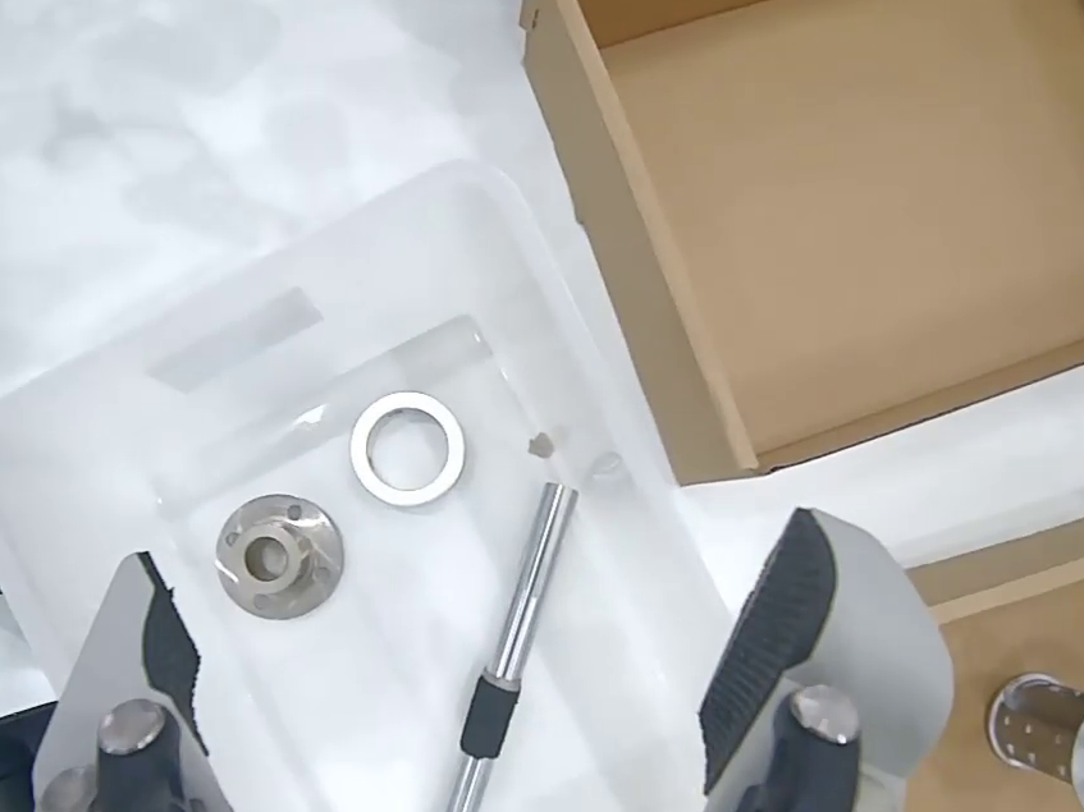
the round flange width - 2.1 in.
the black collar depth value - 10.4 in.
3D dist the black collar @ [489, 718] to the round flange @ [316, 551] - 4.1 in.
